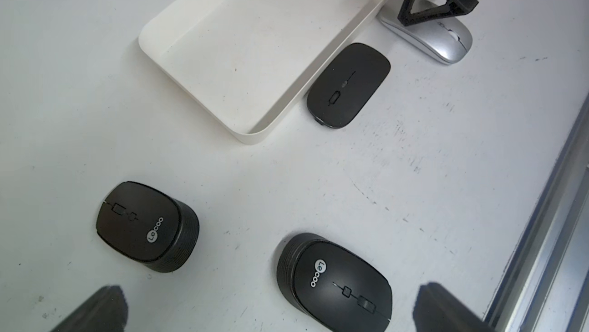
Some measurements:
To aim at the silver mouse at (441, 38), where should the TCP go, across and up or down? Right 8.0 inches, then up 0.4 inches.
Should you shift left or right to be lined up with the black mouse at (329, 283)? Right.
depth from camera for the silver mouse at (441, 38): Around 14.3 inches.
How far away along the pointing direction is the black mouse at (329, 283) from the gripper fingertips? Around 4.1 inches.
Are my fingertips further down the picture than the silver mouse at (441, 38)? Yes.
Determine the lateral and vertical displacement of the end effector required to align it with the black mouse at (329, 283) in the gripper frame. Right 1.8 inches, then down 5.1 inches.
